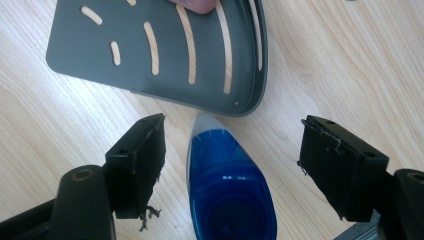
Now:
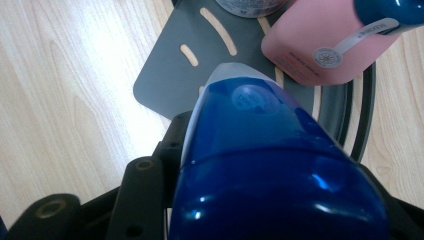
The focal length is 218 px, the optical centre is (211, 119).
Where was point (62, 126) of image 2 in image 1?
out of view
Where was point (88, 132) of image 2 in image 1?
[14, 114]
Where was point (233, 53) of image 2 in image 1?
[132, 3]
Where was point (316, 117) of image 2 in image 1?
[228, 43]
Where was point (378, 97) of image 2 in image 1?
[280, 11]
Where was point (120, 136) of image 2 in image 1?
[48, 110]
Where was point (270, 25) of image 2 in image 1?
out of view
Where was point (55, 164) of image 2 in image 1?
out of view
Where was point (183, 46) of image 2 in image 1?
[84, 8]
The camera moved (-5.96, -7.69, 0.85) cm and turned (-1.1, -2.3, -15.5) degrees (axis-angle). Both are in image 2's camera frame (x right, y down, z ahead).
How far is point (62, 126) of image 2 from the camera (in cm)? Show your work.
Same point in image 1: out of view, so can't triangulate
Depth: about 22.5 cm
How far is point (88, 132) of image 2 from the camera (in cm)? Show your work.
Same point in image 1: (14, 114)
Lens distortion: small
Without the rotation = (14, 114) rotated by (1.1, 2.3, 15.5) degrees = (37, 60)
Shift in y = 60 - 132 = -72 px
Pixels from centre = 60 - 119 = -59 px
Depth = (focal length * move down - pixels from centre * move ahead) / shift = (218 * (-7.69) - (-59) * 0.85) / (-72) = (-1676.42 - (-50.15)) / (-72) = -1626.27 / (-72) = 22.6 cm
